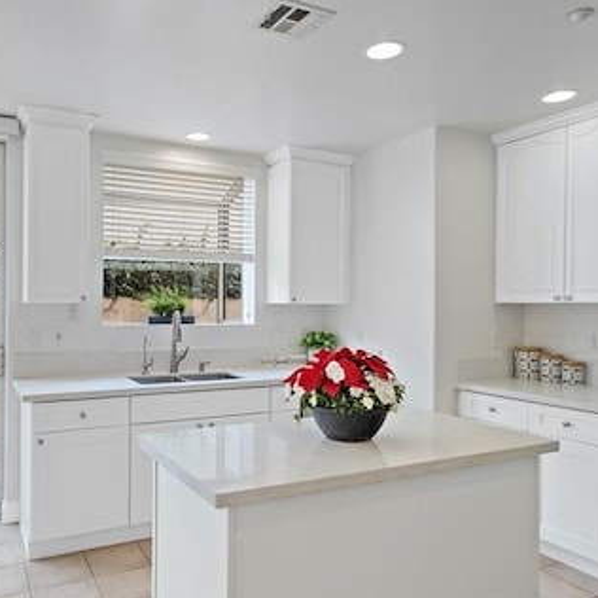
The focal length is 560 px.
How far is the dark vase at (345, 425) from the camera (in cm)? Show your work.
Opposite edges: (311, 412), (388, 412)
Physical span ≈ 25.8 cm
Span in pixels = 388 − 311 = 77 px
Depth = focal length × physical span / span in pixels = 560 × 25.8 / 77 = 187.6 cm
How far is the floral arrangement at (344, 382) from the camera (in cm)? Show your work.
Opposite edges: (286, 392), (402, 383)
Physical span ≈ 38.3 cm
Span in pixels = √((402 − 286)² + (392 − 383)²) = 116 px
Depth = focal length × physical span / span in pixels = 560 × 38.3 / 116 = 184.9 cm
